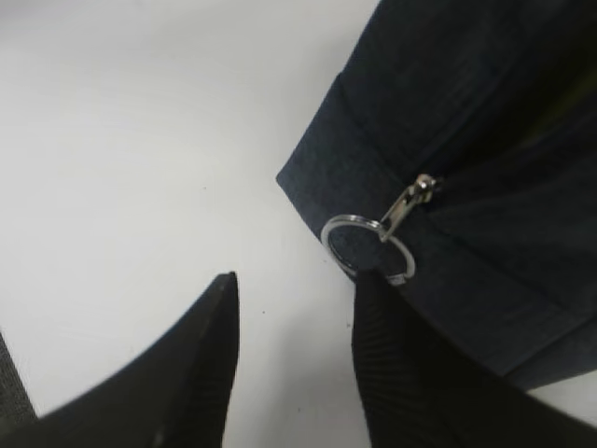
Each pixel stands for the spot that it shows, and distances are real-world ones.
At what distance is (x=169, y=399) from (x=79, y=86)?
0.285 meters

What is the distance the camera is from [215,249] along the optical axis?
22.9 centimetres

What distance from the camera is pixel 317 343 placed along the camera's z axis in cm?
20.1

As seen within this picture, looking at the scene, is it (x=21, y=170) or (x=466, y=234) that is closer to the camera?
(x=466, y=234)

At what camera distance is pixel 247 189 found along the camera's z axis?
25.0cm

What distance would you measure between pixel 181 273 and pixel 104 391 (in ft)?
0.512

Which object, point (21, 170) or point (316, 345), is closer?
point (316, 345)

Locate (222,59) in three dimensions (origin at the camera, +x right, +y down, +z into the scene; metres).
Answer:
(-0.053, -0.101, 0.313)

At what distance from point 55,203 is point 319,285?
0.489 feet

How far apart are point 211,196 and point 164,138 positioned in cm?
5.4

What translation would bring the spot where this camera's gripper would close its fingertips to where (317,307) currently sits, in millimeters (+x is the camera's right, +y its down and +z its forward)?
(9, 21, 89)

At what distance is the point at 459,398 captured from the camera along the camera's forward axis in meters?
0.067

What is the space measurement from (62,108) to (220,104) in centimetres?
9.9

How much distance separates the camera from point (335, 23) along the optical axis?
334 mm

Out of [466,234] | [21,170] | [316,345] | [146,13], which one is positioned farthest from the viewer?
[146,13]

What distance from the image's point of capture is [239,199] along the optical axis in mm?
246

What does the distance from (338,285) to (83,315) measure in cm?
11.8

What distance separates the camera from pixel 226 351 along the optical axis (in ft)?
0.331

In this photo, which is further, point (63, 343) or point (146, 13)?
point (146, 13)

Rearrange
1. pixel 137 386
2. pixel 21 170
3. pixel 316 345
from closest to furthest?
pixel 137 386
pixel 316 345
pixel 21 170

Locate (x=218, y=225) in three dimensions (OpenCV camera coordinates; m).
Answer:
(-0.043, 0.010, 0.237)

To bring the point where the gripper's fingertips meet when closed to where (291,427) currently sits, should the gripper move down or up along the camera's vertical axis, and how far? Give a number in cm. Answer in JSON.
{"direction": "down", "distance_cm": 6.2}

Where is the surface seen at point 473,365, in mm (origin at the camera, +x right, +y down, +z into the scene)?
(29, 27, 78)

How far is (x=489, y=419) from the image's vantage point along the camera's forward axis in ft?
0.200

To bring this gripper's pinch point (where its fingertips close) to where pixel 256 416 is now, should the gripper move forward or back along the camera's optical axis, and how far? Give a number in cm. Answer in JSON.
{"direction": "forward", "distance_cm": 6.4}

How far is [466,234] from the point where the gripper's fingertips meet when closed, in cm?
5.0

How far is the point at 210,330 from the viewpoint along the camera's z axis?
0.087 metres
